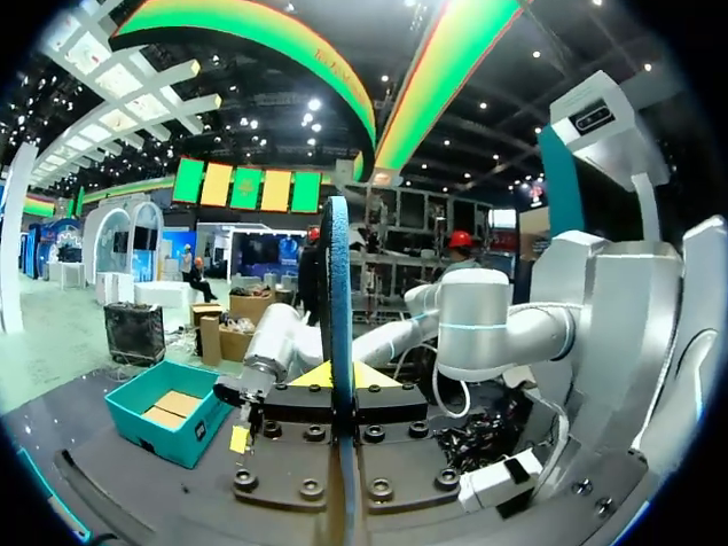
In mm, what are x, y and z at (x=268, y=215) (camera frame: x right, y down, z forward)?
(-2784, -1705, 6614)

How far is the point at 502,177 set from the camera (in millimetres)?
6443

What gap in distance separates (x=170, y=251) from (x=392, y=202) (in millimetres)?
6572

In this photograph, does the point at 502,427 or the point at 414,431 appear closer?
the point at 414,431

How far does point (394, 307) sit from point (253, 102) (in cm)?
549.5

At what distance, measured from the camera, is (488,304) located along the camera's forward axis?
32.0 centimetres

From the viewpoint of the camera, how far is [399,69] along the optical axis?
3499 mm

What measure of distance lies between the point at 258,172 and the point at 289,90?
3050 millimetres

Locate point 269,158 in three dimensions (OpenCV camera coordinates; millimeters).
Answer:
(-2877, -3532, 6513)

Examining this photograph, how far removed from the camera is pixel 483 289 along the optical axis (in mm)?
322

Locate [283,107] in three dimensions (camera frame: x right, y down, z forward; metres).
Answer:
(-1.864, -3.932, 4.545)

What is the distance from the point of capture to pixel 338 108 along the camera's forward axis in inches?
166.45

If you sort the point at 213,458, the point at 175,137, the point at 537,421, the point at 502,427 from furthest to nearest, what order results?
the point at 175,137
the point at 502,427
the point at 537,421
the point at 213,458

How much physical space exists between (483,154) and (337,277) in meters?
7.65

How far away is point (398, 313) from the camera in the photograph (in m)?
2.56

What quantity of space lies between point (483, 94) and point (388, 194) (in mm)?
4121

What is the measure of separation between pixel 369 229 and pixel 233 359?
228.3 cm

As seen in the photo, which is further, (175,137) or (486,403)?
(175,137)

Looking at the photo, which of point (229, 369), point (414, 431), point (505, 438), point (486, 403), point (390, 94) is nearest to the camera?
point (414, 431)

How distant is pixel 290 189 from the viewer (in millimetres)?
6656

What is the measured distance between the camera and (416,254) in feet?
8.67

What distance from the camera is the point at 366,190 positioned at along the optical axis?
2.35m

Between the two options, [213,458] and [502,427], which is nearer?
[213,458]
